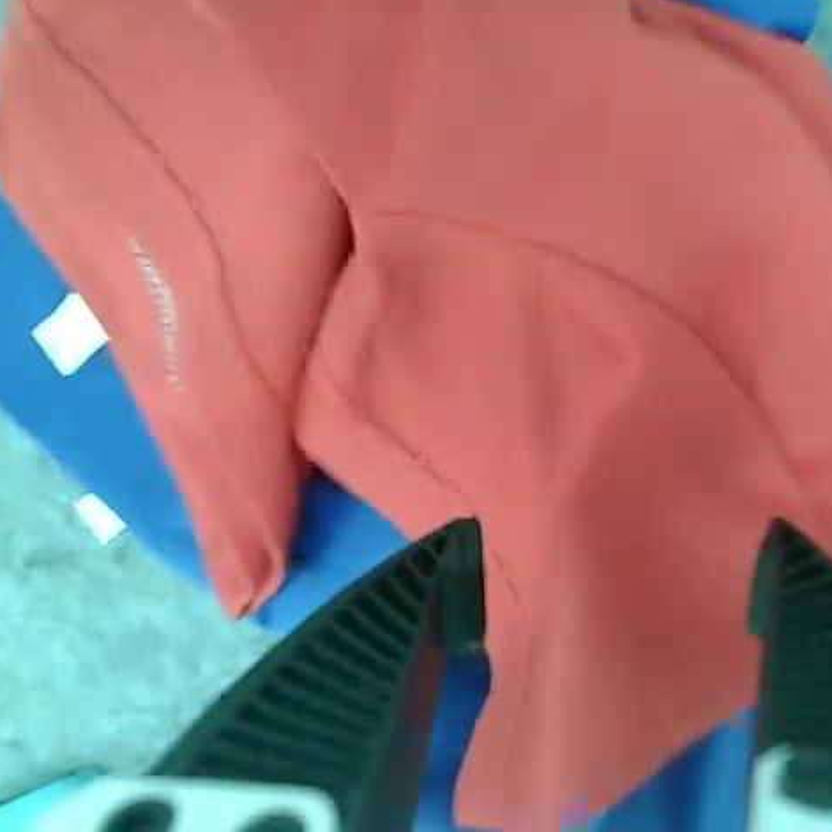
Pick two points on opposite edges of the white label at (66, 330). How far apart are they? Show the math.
Physical size ≈ 1.2 cm
Opposite edges: (51, 314), (89, 355)
Size in the image = √((89 − 51)² + (355 − 314)²) = 56 px
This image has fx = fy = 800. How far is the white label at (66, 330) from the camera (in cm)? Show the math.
Depth = focal length × physical size ÷ size in the image = 800 × 1.2 ÷ 56 = 17.1 cm
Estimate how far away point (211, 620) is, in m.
0.203
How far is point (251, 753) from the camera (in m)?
0.082
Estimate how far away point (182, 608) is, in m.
0.203
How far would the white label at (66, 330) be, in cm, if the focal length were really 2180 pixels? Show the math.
Depth = focal length × physical size ÷ size in the image = 2180 × 1.2 ÷ 56 = 46.7 cm
